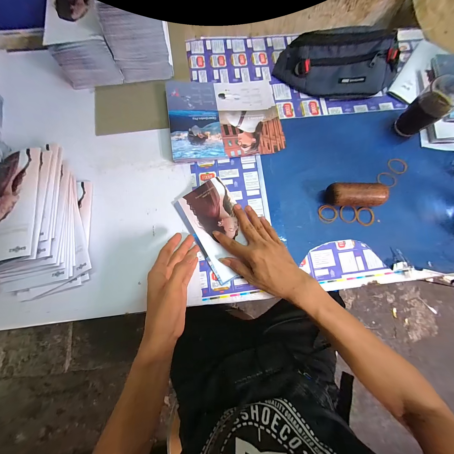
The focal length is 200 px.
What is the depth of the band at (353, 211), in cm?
38.3
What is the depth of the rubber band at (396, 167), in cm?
40.5
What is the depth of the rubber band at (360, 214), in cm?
38.2
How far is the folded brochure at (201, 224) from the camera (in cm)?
35.9
